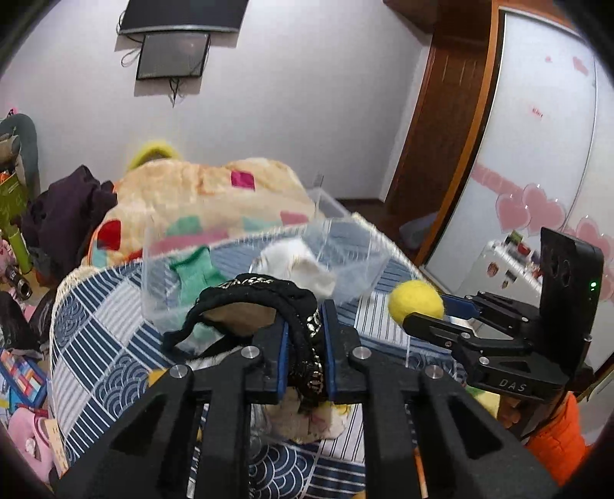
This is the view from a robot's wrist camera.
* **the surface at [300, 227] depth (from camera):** 37.9 cm
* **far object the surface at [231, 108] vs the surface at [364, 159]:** the surface at [364, 159]
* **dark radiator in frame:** no
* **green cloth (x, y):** [192, 276]
